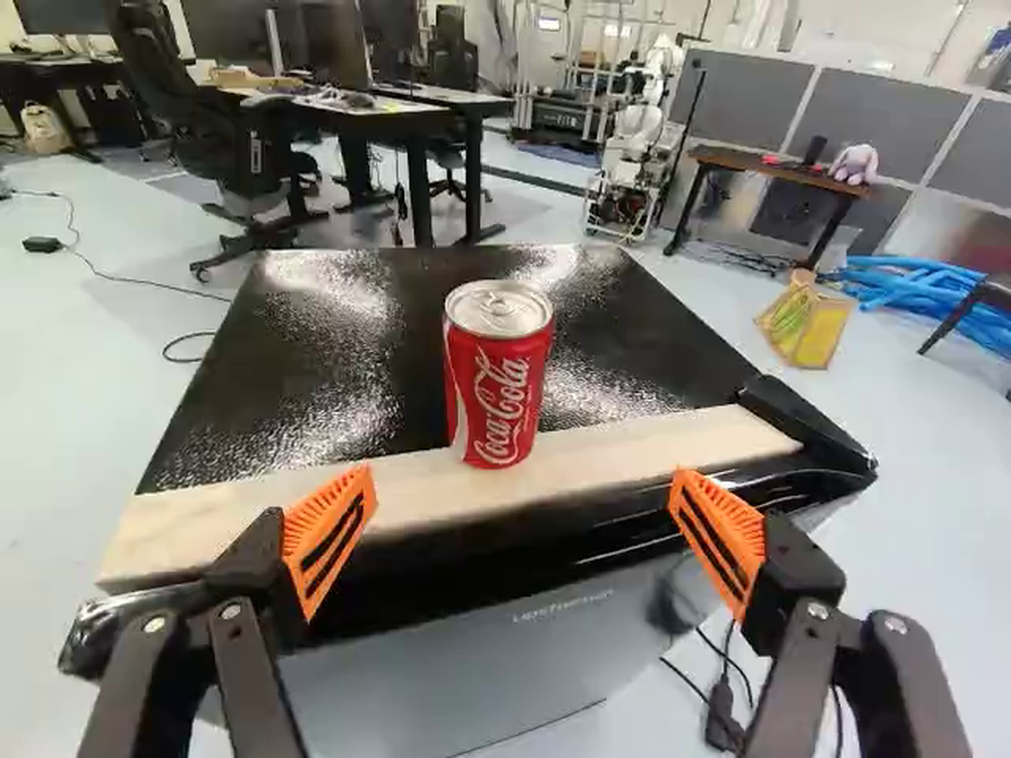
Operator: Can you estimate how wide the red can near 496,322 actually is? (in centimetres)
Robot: 5.5
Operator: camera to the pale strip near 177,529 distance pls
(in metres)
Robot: 0.197
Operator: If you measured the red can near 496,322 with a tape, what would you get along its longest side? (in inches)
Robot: 4.5
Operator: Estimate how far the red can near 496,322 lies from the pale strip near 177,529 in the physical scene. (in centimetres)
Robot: 20.2
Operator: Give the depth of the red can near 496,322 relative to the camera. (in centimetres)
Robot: 18.8
